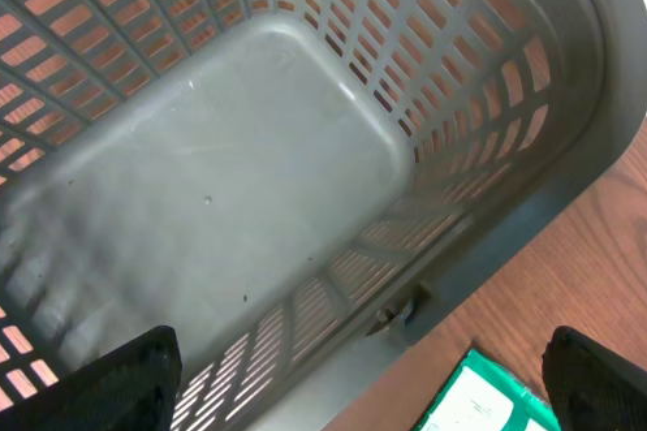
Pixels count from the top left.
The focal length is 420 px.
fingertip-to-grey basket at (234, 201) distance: 0.335 metres
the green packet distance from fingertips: 0.372 metres
